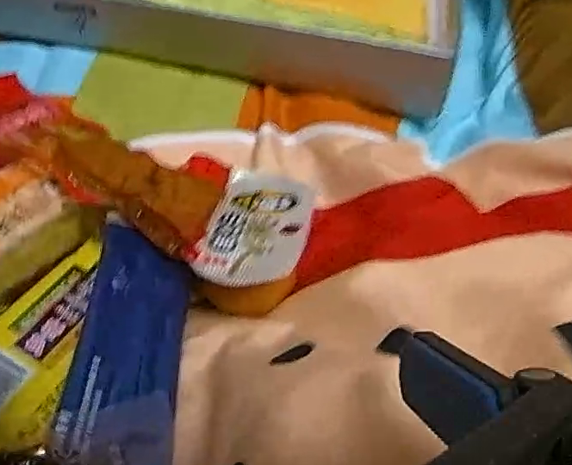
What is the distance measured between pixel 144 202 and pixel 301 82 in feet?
0.354

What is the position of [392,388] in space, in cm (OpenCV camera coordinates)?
(3.2, 4.6, 18.4)

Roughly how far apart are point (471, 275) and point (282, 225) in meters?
0.072

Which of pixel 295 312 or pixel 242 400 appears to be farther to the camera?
pixel 295 312

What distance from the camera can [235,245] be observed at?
225 millimetres

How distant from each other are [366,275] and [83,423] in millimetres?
108

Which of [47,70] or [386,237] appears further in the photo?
[47,70]

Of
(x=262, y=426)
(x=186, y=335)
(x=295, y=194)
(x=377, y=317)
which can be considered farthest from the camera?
(x=295, y=194)

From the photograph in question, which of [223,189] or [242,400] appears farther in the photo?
[223,189]

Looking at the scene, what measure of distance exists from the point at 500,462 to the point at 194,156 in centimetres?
20.8

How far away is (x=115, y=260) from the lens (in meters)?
0.223

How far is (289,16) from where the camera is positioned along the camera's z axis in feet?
1.130

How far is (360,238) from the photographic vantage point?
0.824 feet

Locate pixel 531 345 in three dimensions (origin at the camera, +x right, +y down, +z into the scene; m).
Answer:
(0.078, 0.036, 0.190)

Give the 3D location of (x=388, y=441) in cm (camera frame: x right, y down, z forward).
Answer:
(2.9, 5.8, 17.0)

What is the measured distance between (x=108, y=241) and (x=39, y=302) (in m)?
0.034

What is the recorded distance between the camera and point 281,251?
0.733 ft

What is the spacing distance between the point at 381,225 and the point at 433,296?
4.5 centimetres

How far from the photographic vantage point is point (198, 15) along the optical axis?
27.5cm

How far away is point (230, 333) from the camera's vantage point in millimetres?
232

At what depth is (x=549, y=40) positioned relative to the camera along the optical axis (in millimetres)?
307

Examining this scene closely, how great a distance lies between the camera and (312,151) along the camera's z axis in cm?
28.1

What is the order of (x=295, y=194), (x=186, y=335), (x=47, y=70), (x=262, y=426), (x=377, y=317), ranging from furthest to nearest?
1. (x=47, y=70)
2. (x=295, y=194)
3. (x=186, y=335)
4. (x=377, y=317)
5. (x=262, y=426)
